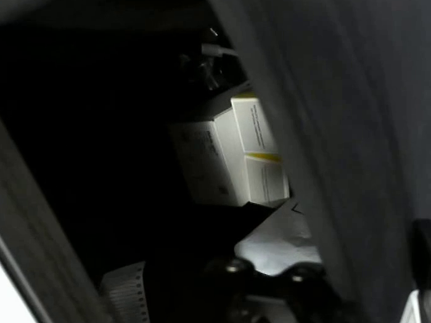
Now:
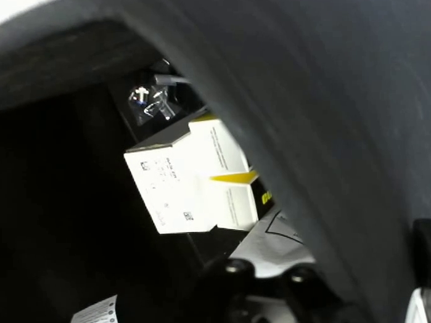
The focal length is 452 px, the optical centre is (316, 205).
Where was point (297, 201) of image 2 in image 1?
moved
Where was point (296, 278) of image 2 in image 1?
on the gripper
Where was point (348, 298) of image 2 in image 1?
on the gripper
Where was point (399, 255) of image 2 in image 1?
on the gripper
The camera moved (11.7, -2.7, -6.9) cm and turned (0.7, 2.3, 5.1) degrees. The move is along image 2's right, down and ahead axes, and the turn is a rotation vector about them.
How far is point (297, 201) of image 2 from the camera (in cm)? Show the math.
Same point in image 1: it moved, so can't triangulate
Depth by eye ~ 11.3 cm
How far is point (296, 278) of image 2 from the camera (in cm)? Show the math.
Same point in image 1: it moves with the camera, so can't triangulate
Depth by eye ~ 12.0 cm
